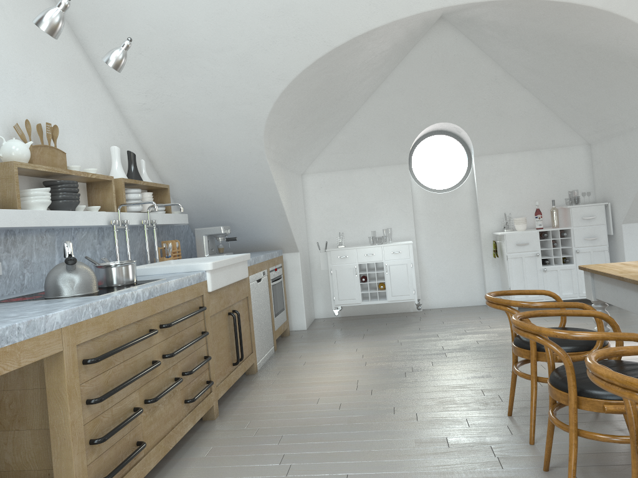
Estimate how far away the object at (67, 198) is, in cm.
354.1
